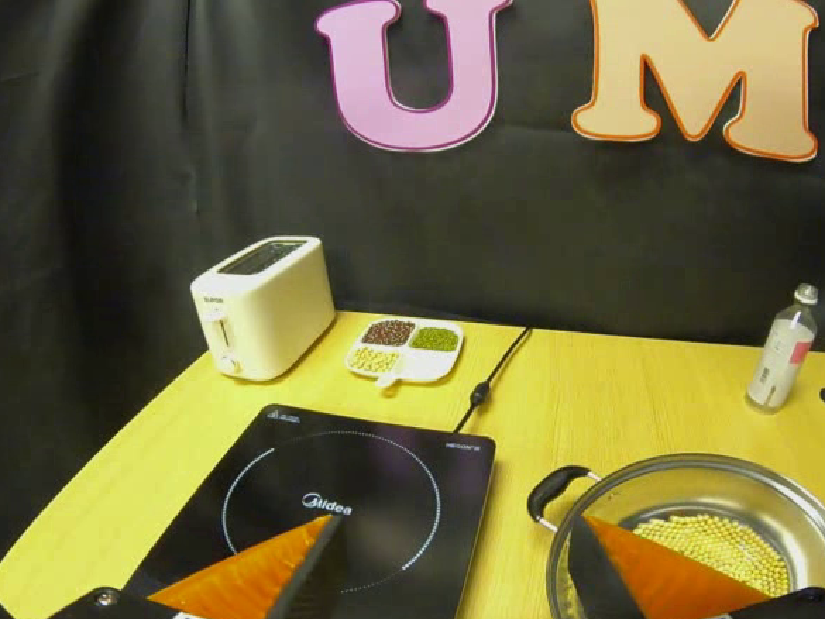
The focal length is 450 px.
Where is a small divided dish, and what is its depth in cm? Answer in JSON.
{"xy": [406, 347], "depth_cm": 65.4}
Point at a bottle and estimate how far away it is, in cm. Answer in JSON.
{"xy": [794, 326], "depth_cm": 43.4}
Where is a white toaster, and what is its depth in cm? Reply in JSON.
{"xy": [263, 293], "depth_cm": 53.9}
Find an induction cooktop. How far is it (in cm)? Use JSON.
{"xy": [312, 463], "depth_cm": 39.7}
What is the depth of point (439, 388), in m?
0.587
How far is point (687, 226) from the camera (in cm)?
56.9
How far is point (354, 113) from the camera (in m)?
0.599
